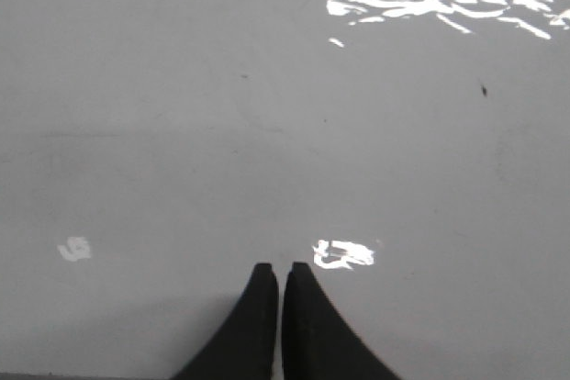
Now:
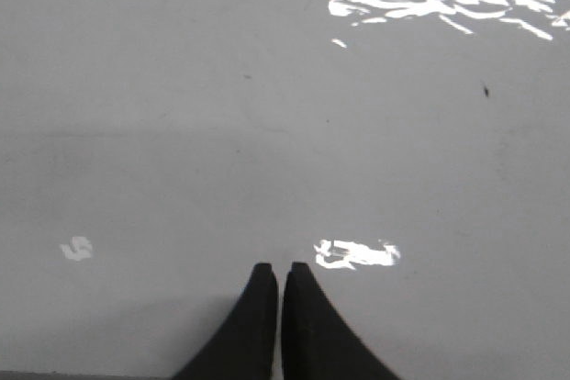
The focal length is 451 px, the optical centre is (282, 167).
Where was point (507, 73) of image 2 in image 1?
[505, 72]
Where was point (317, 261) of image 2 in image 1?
[315, 261]
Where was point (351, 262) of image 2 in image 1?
[348, 263]
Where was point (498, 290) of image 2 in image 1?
[497, 290]
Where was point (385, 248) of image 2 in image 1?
[382, 248]
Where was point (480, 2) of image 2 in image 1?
[478, 1]
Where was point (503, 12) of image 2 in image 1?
[501, 11]
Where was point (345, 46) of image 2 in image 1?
[342, 45]
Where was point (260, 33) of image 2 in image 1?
[257, 32]
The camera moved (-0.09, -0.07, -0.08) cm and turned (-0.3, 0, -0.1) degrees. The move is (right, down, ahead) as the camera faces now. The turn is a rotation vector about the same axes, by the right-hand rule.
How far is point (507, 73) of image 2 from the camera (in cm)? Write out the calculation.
In image 1: (505, 72)
Lens distortion: small
With the camera's turn undone = (505, 72) rotated by (0.3, 0, 0.1) degrees = (505, 70)
Parallax in y = 70 - 73 = -3 px, too small to triangulate
Depth by eye ≈ 14.6 cm
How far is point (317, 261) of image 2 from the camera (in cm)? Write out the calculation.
In image 1: (315, 261)
Lens distortion: small
With the camera's turn undone = (315, 261) rotated by (0.3, 0, 0.1) degrees = (315, 259)
Parallax in x = 315 - 317 = -2 px, too small to triangulate
Depth by eye ≈ 14.2 cm
